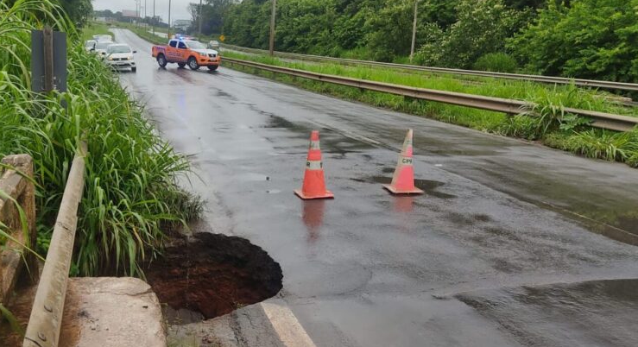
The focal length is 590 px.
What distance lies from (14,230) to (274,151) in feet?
22.8

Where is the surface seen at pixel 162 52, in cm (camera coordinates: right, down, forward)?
(-1042, -809, 3947)

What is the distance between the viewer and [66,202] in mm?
3359

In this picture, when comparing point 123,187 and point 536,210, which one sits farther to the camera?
point 536,210

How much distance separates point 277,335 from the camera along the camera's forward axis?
3758 mm

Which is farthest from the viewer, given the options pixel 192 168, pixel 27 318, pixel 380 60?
pixel 380 60

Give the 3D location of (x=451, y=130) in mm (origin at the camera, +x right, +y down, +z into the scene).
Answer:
(3110, -1006, 13920)

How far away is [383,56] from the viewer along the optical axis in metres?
54.0

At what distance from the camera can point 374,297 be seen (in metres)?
4.35

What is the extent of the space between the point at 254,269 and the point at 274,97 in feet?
51.9

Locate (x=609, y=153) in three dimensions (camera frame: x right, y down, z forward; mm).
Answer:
(5231, -366, 10659)

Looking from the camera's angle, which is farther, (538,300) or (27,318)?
(538,300)

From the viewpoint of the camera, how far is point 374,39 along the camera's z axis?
54734mm

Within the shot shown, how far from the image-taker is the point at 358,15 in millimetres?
64565

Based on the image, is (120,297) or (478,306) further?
(478,306)

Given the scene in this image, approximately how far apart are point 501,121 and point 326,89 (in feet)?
37.2

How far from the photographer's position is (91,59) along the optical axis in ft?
30.4

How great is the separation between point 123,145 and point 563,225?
15.2 ft

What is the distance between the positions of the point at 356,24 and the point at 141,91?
154 feet

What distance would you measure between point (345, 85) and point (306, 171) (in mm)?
15595

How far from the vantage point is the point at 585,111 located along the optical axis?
11852 millimetres

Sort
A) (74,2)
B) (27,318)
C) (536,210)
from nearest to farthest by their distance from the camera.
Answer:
(27,318) < (536,210) < (74,2)

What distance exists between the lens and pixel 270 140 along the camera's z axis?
37.2ft
